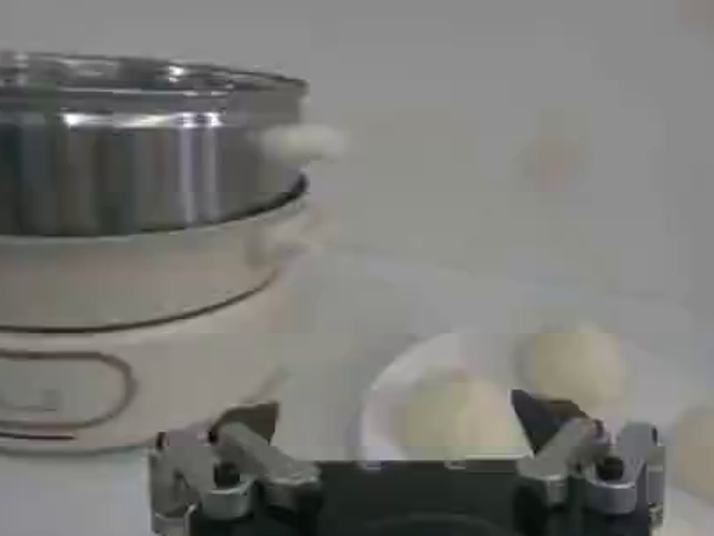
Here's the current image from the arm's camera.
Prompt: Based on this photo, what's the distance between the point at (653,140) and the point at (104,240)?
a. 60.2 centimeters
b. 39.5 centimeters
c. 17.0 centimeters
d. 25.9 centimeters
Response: a

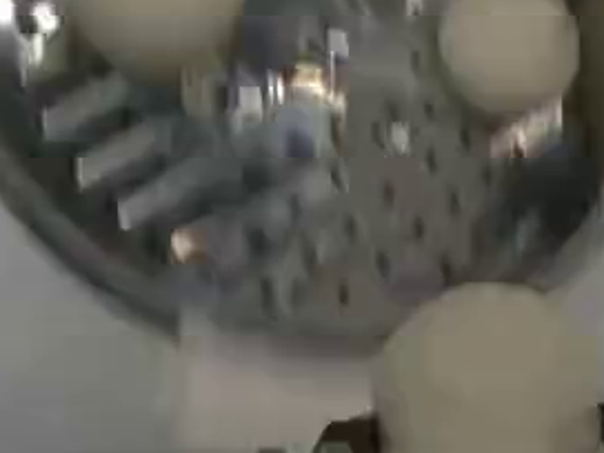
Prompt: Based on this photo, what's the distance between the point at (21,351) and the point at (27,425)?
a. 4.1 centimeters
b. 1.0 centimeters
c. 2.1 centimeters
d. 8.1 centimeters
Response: a

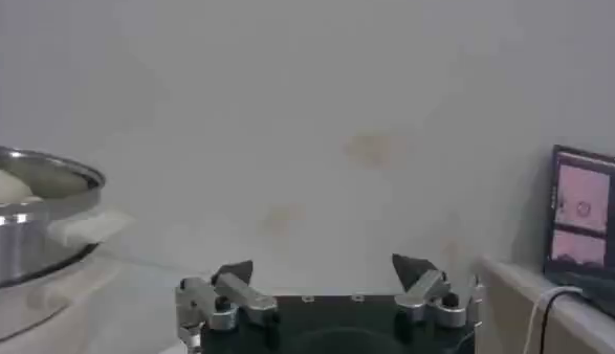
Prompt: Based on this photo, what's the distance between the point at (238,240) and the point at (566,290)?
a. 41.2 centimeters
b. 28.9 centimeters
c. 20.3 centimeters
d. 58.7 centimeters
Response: d

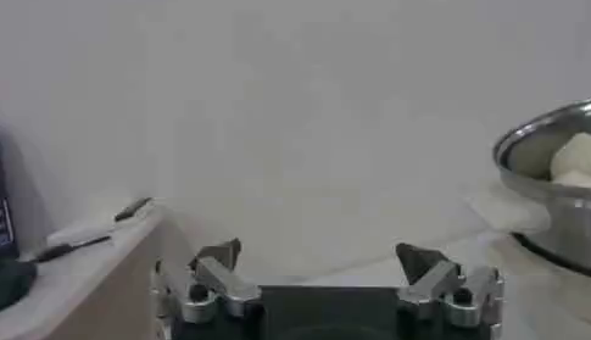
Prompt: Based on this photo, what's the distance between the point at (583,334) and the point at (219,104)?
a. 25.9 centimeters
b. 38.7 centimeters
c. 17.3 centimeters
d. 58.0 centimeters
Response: d

